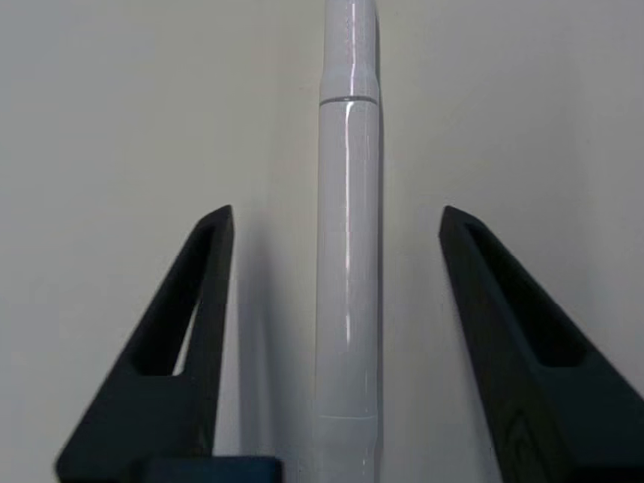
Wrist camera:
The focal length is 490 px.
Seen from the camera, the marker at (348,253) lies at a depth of 13 centimetres.
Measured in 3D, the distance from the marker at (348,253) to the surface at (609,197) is 7 centimetres.
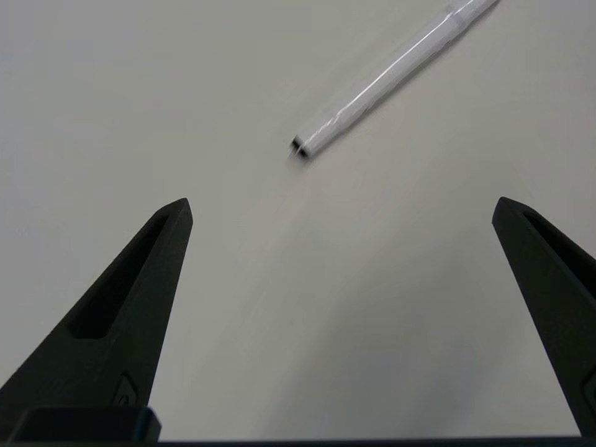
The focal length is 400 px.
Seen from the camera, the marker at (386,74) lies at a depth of 22 centimetres.
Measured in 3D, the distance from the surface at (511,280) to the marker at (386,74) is 14 centimetres.
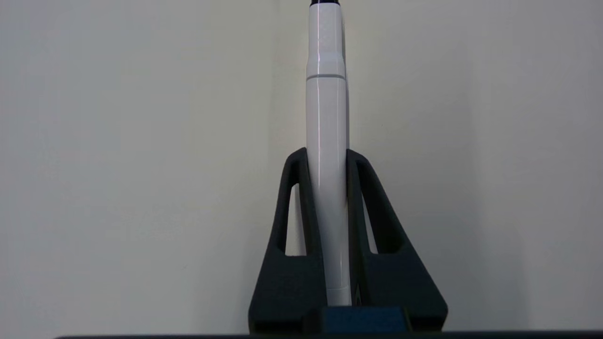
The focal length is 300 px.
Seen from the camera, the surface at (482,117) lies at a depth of 13 centimetres.
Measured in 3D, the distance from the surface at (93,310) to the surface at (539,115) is 22 centimetres.
